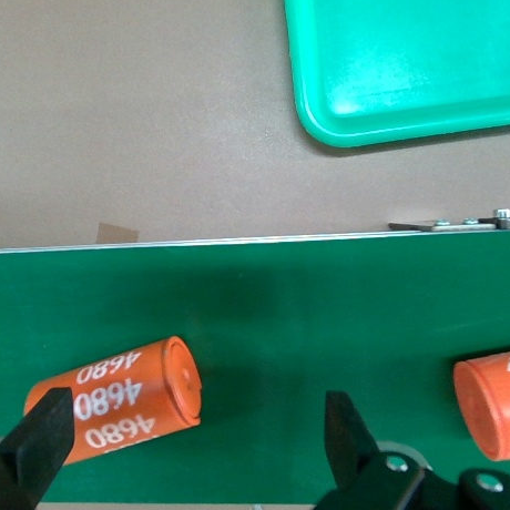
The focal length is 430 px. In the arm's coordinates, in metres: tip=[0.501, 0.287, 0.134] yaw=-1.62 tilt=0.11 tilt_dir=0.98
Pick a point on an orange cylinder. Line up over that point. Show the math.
Orange cylinder: at (135, 396)
Spot straight below the gripper: (221, 347)
Error right in the image ≈ -0.036 m
Error up in the image ≈ -0.013 m
Image right, in the arm's axes = (cos(yaw), sin(yaw)) = (cos(-1.62), sin(-1.62)) = (-0.049, -0.999)
Image up, in the arm's axes = (-sin(yaw), cos(yaw)) = (0.999, -0.049)
Move = error right · image right + error up · image up = -0.036 · (-0.049, -0.999) + (-0.013) · (0.999, -0.049) = (-0.011, 0.037) m
Target = tip + move = (0.501, 0.287) + (-0.011, 0.037) = (0.490, 0.324) m
Length of the move = √((-0.011)² + 0.037²) = 0.039 m
Lined up to begin with (within 0.02 m)? 0.039 ≥ 0.02, so no
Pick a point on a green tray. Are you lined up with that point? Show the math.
Green tray: at (411, 58)
Spot straight below the gripper: (221, 347)
Error right in the image ≈ 0.120 m
Error up in the image ≈ 0.172 m
Image right, in the arm's axes = (cos(yaw), sin(yaw)) = (cos(-1.62), sin(-1.62)) = (-0.049, -0.999)
Image up, in the arm's axes = (-sin(yaw), cos(yaw)) = (0.999, -0.049)
Move = error right · image right + error up · image up = 0.120 · (-0.049, -0.999) + 0.172 · (0.999, -0.049) = (0.166, -0.128) m
Target = tip + move = (0.501, 0.287) + (0.166, -0.128) = (0.667, 0.159) m
Length of the move = √(0.166² + (-0.128)²) = 0.210 m
Lined up (within 0.02 m)? 0.210 ≥ 0.02, so no
